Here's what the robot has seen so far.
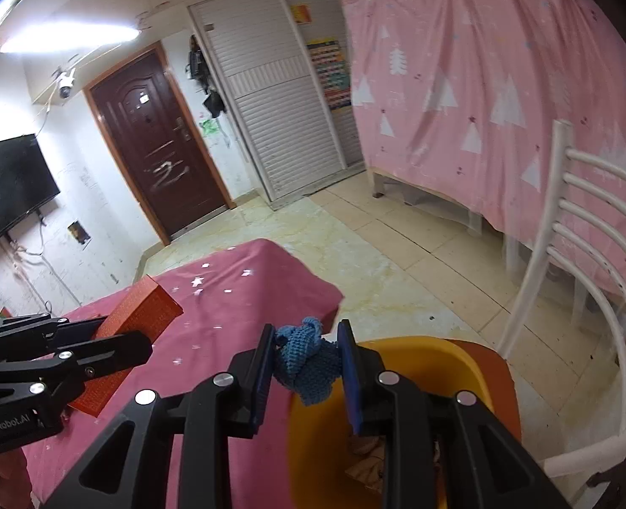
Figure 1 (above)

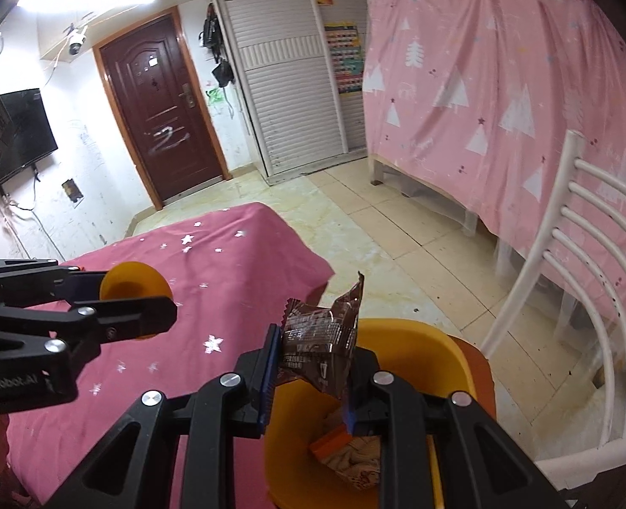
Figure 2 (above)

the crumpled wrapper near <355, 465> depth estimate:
0.29 m.
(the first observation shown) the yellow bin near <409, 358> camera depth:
0.28 m.
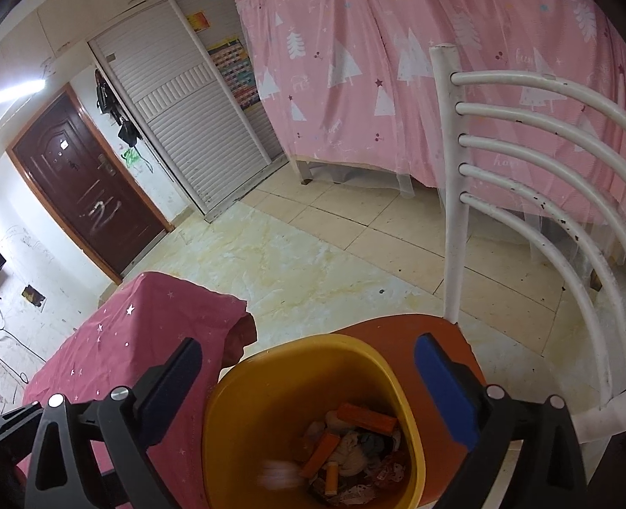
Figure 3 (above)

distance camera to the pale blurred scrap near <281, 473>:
0.28 m.
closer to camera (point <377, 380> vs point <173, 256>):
Point <377, 380>.
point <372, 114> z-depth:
1.07 m.
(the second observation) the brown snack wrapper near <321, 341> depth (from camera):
0.09 m.
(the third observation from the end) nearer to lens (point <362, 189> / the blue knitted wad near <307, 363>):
The blue knitted wad near <307, 363>.
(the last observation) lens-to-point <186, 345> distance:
0.10 m.
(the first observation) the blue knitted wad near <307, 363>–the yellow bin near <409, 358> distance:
0.23 m.
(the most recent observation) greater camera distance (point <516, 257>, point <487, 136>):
Point <516, 257>.
